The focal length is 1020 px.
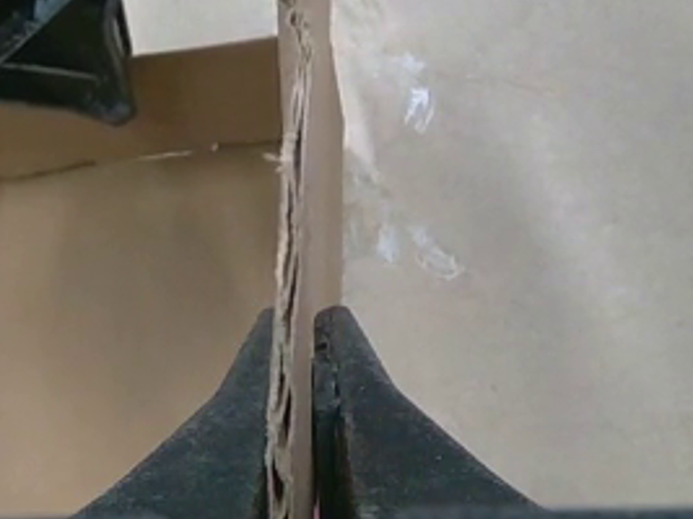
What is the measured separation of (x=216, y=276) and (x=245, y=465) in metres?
0.36

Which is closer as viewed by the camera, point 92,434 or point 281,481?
point 281,481

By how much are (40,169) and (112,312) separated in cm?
8.3

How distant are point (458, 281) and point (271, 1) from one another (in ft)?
0.59

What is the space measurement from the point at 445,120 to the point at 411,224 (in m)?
0.06

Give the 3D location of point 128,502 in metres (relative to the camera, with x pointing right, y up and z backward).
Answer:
(-0.017, -0.019, -0.082)

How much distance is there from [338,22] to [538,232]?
150 millimetres

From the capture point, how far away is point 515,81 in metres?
0.48

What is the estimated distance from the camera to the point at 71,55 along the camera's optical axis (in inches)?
14.60

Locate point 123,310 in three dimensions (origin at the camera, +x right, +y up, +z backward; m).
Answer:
(-0.099, -0.022, -0.450)

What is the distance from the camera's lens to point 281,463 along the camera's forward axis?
0.09m

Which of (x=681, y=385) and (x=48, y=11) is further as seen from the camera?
(x=681, y=385)

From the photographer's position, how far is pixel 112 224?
47.0cm

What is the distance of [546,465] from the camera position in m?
0.40

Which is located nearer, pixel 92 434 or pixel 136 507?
pixel 136 507

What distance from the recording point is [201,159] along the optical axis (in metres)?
0.48

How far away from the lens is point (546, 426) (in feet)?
1.34

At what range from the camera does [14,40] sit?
0.34 m

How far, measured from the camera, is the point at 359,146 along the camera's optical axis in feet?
1.55

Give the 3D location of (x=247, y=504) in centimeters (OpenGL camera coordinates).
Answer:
(-0.8, -1.9, -8.0)

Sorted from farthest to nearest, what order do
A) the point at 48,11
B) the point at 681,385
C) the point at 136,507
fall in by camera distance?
the point at 681,385
the point at 48,11
the point at 136,507

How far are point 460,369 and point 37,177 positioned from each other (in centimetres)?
22.1

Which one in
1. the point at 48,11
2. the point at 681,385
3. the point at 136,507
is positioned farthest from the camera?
the point at 681,385
